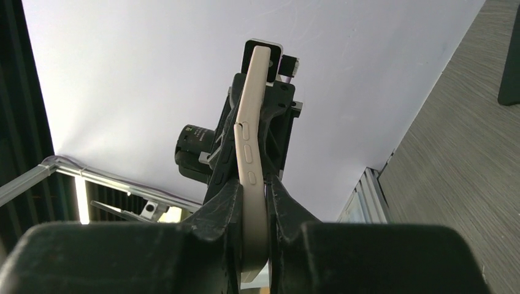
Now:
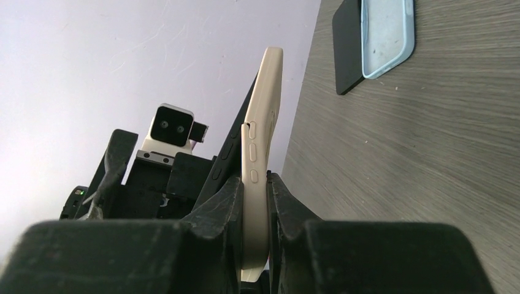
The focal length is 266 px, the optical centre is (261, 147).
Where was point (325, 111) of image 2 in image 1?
[469, 116]
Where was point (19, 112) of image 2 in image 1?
[164, 65]
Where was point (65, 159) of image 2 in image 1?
[192, 110]
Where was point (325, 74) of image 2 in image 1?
[482, 71]
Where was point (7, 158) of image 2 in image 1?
[152, 101]
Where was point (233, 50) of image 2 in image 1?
[367, 24]
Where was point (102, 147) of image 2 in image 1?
[222, 104]
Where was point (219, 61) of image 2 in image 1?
[348, 35]
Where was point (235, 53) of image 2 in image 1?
[368, 27]
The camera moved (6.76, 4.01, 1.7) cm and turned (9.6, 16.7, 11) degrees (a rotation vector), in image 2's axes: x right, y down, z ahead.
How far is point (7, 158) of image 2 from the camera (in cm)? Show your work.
Same point in image 1: (152, 101)
Lens distortion: small
With the camera's turn undone = (152, 101) rotated by (-9.6, -16.7, -11) degrees = (44, 175)
Disparity in x = 44 − 7 = 37 px
Pixels from centre = 44 − 261 = -217 px
Depth = (focal length × move right − pixels from centre × move ahead) ÷ disparity = (266 × 6.76 − (-217) × 1.7) ÷ 37 = (1798.16 − (-368.9)) ÷ 37 = 2167.06 ÷ 37 = 58.6 cm
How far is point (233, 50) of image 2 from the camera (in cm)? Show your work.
Same point in image 1: (367, 24)
Lens distortion: small
With the camera's turn undone = (367, 24) rotated by (-9.6, -16.7, -11) degrees = (263, 71)
Disparity in x = 263 − 233 = 30 px
Pixels from centre = 263 − 261 = 2 px
Depth = (focal length × move right − pixels from centre × move ahead) ÷ disparity = (266 × 6.76 − 2 × 1.7) ÷ 30 = (1798.16 − 3.4) ÷ 30 = 1794.76 ÷ 30 = 59.8 cm
